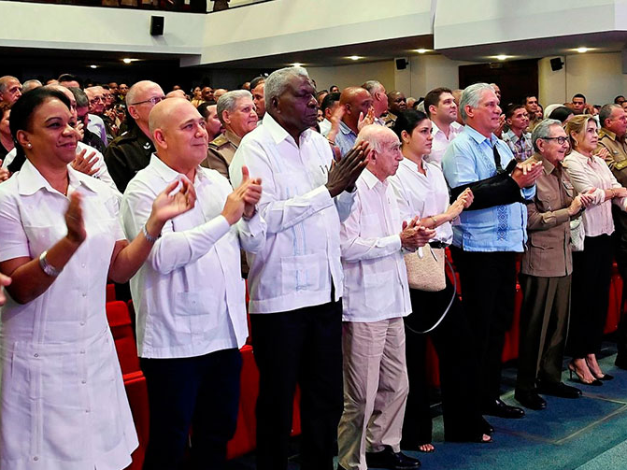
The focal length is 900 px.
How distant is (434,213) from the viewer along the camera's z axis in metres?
4.01

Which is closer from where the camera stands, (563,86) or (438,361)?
(438,361)

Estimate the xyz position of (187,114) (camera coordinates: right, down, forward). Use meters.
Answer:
(-0.40, -0.38, 2.85)

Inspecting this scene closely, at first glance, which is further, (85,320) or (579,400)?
(579,400)

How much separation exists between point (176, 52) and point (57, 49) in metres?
2.26

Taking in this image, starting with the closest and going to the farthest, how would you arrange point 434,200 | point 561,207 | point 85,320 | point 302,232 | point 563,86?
point 85,320 < point 302,232 < point 434,200 < point 561,207 < point 563,86

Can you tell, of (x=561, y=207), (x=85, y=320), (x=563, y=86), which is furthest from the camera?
(x=563, y=86)

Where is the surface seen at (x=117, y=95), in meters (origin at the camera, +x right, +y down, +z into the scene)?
(-2.69, -1.91, 12.35)

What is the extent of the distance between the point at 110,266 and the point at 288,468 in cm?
152

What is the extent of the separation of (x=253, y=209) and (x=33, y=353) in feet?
2.77

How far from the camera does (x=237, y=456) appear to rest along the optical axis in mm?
3936

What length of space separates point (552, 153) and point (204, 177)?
230 centimetres

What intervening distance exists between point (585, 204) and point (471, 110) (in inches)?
31.7

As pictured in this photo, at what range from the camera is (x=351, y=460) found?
3.65 m

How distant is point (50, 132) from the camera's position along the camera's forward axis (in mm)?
2515

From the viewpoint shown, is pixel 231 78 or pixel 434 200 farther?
pixel 231 78

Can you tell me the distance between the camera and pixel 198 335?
2.80m

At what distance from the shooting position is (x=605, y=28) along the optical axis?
1196 cm

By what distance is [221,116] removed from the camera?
5.09m

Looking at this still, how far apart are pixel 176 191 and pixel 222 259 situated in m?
0.36

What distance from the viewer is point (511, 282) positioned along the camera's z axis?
4354 mm

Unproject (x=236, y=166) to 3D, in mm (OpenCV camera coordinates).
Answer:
(-270, -241, 3177)

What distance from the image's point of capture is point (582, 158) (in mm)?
5002
